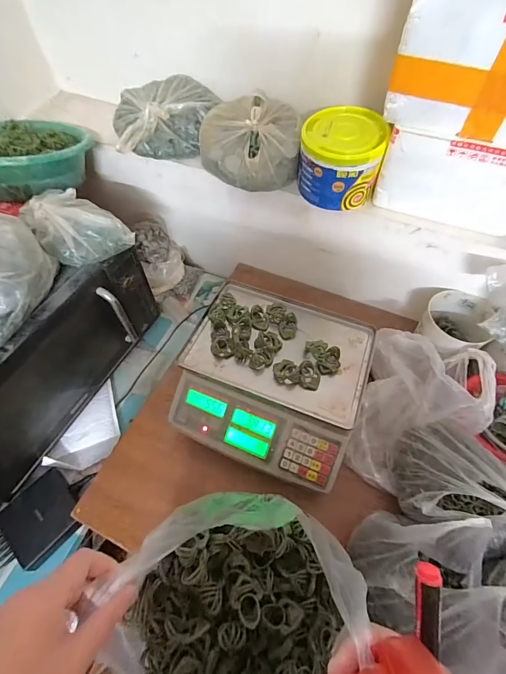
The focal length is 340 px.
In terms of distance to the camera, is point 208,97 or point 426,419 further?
point 208,97

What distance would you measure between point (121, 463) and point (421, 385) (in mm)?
524

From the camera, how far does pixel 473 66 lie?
383 mm

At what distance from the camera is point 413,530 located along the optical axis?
0.389 meters

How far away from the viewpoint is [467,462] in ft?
1.501

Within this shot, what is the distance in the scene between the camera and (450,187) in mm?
506

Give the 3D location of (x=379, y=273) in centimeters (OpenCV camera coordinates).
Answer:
(25.7, -13.0, 68.5)

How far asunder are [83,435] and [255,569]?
0.436 m

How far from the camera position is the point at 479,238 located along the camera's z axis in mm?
544

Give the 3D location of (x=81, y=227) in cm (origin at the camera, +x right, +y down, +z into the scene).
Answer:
(-27.8, -17.9, 54.4)

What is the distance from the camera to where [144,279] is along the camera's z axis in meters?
0.681

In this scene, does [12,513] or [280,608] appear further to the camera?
[12,513]

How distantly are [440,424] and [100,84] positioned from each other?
985mm

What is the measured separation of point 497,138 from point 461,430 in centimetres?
41.3

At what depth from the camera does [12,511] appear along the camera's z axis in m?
0.573

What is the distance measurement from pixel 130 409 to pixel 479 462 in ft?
1.998

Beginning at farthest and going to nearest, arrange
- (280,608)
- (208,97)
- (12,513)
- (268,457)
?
(208,97) → (12,513) → (268,457) → (280,608)

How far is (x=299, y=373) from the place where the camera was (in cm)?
50.6

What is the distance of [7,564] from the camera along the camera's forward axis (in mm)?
565

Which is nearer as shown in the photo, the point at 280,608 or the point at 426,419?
the point at 280,608

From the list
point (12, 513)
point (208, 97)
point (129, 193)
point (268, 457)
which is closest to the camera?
point (268, 457)

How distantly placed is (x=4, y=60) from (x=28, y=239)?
1.757 feet

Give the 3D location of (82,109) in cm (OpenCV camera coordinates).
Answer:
(-39.7, -53.1, 77.0)
